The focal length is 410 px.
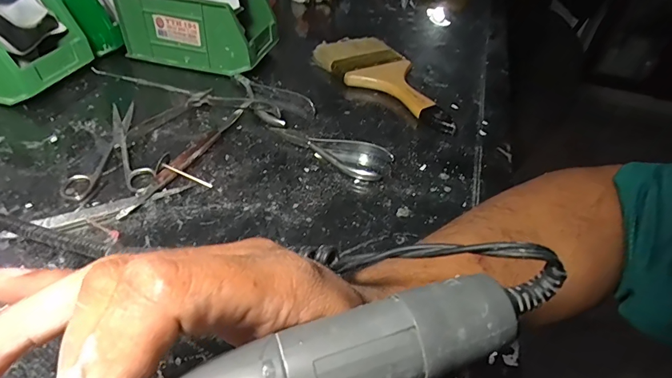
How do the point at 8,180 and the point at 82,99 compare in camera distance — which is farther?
the point at 82,99

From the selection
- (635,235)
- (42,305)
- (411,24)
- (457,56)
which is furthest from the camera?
(411,24)

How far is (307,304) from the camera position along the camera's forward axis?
0.424 ft

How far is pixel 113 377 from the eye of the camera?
95mm

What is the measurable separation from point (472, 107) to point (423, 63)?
11.5cm

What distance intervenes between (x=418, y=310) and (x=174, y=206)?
0.848 ft

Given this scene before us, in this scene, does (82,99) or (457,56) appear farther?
(457,56)

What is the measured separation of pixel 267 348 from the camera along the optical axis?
0.378 feet

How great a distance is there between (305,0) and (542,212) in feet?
2.005

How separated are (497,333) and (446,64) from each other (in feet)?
1.650

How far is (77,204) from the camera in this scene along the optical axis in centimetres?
32.1

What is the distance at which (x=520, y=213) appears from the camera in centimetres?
25.7

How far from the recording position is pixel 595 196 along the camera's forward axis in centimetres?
26.7

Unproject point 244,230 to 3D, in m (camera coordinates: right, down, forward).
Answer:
(-0.071, 0.032, 0.314)

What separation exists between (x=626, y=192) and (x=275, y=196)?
9.99 inches

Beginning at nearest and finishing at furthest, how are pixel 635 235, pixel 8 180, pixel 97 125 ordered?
pixel 635 235 → pixel 8 180 → pixel 97 125

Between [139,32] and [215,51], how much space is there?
97 mm

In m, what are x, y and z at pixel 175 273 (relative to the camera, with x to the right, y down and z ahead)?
(-0.040, 0.021, 0.102)

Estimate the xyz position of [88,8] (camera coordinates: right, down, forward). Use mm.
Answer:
(-287, -209, 472)

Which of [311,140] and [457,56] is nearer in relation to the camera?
[311,140]

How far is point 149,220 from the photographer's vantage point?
1.036 feet

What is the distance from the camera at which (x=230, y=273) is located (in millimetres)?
112

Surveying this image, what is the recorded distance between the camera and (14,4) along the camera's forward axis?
16.54 inches
